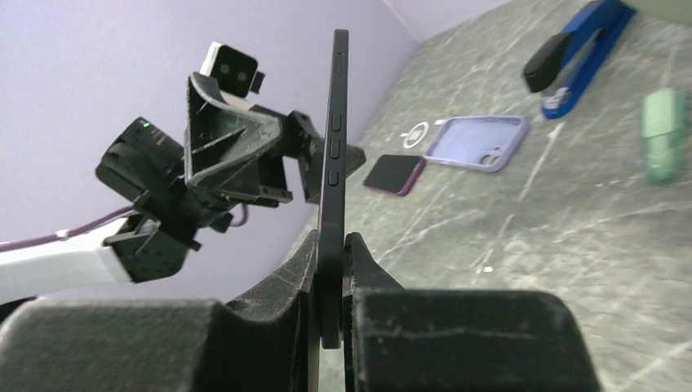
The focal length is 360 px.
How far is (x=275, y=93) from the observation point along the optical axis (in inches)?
30.28

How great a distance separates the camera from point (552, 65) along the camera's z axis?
354 millimetres

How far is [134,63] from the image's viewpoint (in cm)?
66.1

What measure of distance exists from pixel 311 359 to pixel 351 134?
0.775m

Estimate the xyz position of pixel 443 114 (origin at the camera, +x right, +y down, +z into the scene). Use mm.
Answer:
(150, -131, 582)

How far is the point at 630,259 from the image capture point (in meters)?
0.253

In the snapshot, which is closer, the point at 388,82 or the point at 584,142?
the point at 584,142

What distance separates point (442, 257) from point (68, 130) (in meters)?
0.688

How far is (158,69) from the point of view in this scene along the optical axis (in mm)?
678

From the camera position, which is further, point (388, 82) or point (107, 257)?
point (388, 82)

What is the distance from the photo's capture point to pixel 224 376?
4.3cm

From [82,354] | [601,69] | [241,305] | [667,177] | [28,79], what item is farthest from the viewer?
[28,79]

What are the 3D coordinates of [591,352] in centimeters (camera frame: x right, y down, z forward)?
(2.1, 1.4, 3.1)

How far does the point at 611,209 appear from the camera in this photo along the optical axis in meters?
0.283

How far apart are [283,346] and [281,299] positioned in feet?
0.058

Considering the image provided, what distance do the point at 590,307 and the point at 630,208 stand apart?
84 mm

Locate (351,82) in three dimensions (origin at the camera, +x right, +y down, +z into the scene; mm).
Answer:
(-3, -263, 834)

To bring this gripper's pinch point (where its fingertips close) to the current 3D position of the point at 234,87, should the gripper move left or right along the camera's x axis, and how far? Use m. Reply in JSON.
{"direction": "left", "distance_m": 0.108}

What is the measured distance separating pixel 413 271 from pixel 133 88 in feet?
2.025

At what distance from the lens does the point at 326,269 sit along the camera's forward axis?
0.102 meters

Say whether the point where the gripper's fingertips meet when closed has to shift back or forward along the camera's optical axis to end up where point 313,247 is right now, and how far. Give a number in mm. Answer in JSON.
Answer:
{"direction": "back", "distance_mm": 30}

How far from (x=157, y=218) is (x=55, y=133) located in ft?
1.533

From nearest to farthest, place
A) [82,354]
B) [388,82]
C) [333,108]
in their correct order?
[82,354] → [333,108] → [388,82]

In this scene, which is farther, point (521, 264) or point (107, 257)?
point (107, 257)

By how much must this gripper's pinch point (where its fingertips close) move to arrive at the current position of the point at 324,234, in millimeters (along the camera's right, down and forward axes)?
(-3, -7, -43)

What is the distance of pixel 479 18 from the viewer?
2.215 feet

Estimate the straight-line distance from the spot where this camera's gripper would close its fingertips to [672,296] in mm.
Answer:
227
